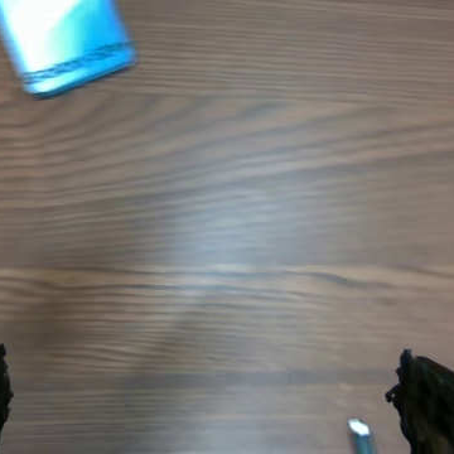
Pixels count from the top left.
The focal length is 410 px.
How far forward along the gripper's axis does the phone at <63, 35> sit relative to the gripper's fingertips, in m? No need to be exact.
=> roughly 0.23m
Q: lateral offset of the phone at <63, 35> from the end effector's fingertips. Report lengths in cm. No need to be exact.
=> left 10cm
